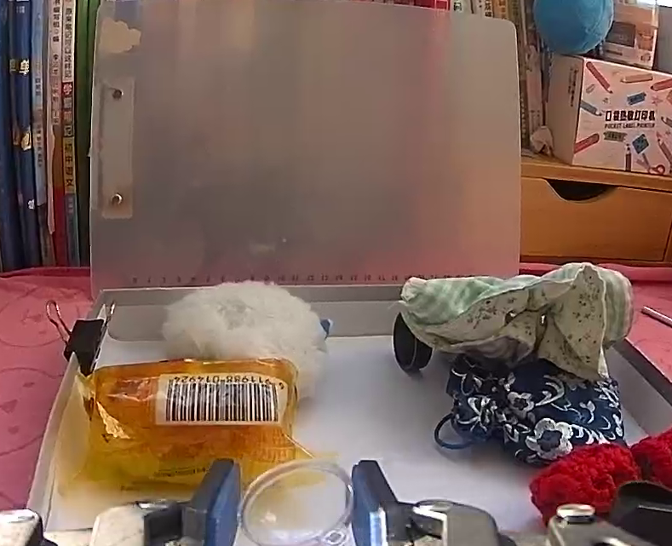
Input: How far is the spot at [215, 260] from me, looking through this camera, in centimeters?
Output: It's roughly 44 cm from the lens.
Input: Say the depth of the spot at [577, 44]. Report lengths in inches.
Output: Looks like 20 in.
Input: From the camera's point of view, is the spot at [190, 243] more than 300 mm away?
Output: Yes.
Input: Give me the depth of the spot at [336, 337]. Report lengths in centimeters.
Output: 38 cm from the camera.
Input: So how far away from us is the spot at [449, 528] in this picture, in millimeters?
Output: Around 96 mm.
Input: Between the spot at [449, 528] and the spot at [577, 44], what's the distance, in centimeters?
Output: About 51 cm apart.
